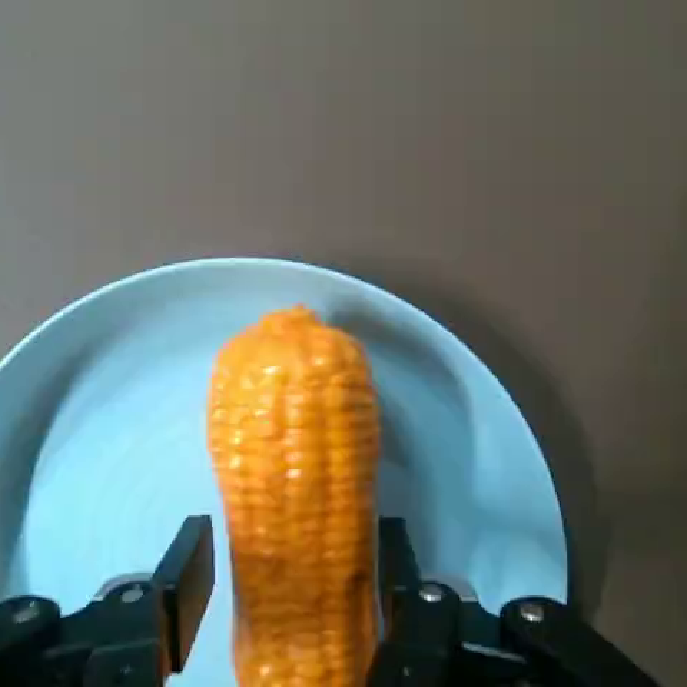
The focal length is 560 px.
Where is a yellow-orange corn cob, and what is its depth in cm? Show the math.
Position in the image: (292, 400)
Edge pixels: (223, 496), (372, 496)
Size in the image = 372 - 223 = 149 px
Real size: about 3.6 cm
Distance = focal length * real size / size in the image = 560 * 3.6 / 149 = 13.5 cm
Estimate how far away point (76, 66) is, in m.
0.16
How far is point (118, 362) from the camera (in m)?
0.17
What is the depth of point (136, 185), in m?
0.17
